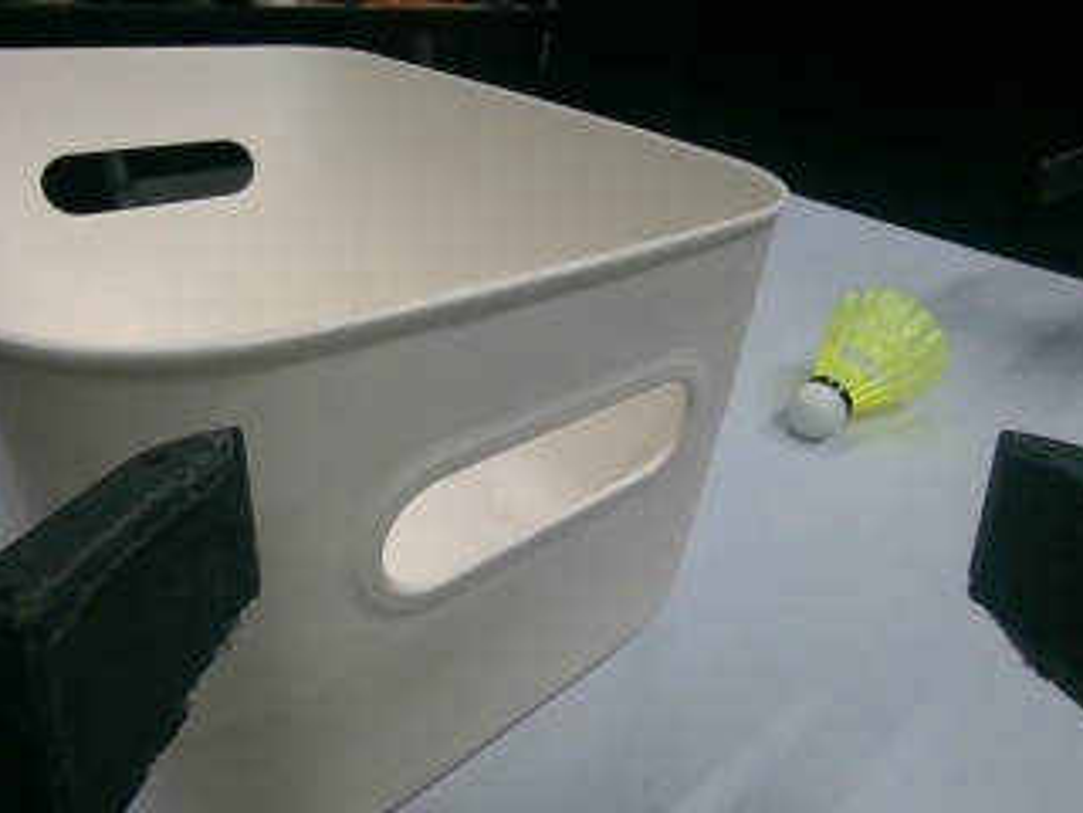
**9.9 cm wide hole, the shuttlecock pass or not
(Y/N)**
Y

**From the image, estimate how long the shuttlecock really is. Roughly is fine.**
roughly 7 cm

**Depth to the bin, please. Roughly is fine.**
roughly 36 cm

